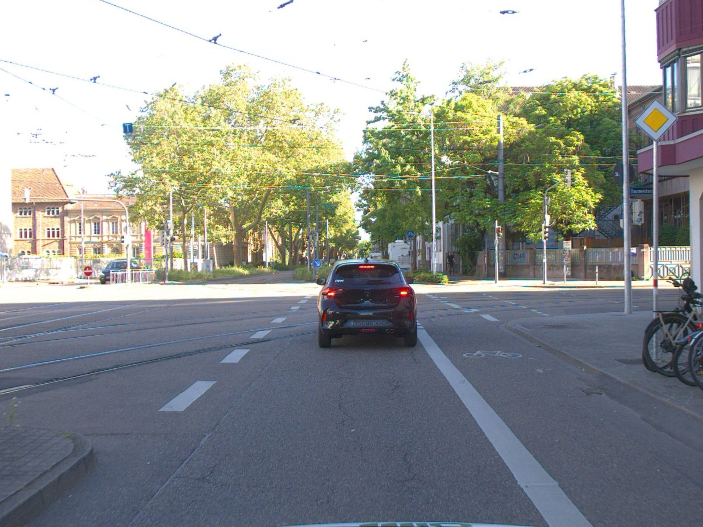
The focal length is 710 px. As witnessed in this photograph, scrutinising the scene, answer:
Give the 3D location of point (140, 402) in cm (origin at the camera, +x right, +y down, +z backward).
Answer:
(-228, 143, -777)

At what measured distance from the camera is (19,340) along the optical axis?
584 inches

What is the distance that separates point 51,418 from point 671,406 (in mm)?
6108

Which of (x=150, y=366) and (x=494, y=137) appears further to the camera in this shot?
(x=494, y=137)

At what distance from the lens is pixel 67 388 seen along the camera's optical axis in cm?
875

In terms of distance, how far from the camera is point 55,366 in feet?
35.1

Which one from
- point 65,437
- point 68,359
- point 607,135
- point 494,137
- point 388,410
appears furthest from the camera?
point 607,135

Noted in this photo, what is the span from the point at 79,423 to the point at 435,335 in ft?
26.5

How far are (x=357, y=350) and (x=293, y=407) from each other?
4.34 metres

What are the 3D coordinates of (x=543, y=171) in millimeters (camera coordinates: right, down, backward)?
(11921, -5409, -43588)

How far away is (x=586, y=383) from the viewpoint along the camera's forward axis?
855 cm

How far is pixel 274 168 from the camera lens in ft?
248

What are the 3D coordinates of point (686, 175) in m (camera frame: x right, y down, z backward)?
(8.91, -2.24, -18.53)

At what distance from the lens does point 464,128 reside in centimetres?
4515

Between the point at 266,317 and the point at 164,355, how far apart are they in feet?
25.2

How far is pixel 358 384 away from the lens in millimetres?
8577

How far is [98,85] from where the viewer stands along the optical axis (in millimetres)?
15979

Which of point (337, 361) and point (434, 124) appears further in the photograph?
point (434, 124)

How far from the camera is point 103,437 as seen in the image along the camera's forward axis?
20.3 ft

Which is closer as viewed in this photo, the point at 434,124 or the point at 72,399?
the point at 72,399

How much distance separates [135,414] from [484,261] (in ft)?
139

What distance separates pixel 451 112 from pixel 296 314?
28.3 meters

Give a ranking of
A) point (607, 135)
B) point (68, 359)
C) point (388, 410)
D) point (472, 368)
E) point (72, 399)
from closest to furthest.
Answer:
point (388, 410) < point (72, 399) < point (472, 368) < point (68, 359) < point (607, 135)
